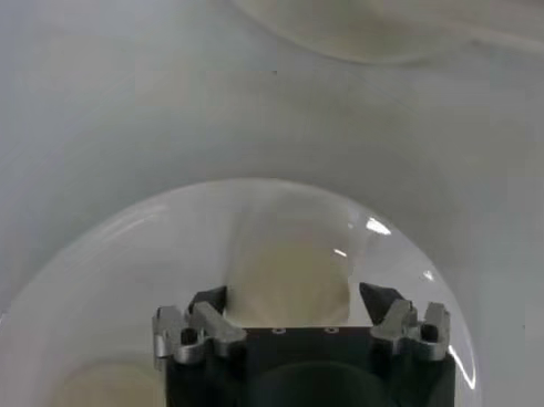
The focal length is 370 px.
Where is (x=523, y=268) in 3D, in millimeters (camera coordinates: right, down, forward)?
(193, 50, 274)

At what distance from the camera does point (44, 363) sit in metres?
0.216

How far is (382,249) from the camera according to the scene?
243 mm

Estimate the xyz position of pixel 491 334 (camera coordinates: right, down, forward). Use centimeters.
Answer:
(16.5, 9.9, 27.0)

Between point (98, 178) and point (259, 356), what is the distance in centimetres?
14.7

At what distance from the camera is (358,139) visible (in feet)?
0.821

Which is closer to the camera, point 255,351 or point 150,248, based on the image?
point 255,351

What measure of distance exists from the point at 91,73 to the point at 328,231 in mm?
174

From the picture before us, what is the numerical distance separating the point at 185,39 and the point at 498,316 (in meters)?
0.296

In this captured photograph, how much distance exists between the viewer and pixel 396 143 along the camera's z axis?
10.04 inches

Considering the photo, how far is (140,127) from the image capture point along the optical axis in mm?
226

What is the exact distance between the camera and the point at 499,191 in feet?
0.885

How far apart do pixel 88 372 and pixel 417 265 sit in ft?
0.716

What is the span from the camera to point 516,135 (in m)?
0.272

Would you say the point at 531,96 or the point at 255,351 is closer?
the point at 255,351

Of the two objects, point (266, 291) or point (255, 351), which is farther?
point (266, 291)

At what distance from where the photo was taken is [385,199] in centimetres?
25.4

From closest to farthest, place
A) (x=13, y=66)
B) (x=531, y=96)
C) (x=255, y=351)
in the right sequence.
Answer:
(x=255, y=351)
(x=13, y=66)
(x=531, y=96)

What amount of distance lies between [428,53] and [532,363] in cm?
24.9

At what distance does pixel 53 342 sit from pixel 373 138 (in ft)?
0.780

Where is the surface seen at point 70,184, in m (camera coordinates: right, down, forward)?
(-0.119, -0.011, 0.220)

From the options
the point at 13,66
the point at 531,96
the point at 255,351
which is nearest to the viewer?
the point at 255,351

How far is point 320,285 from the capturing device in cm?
23.7
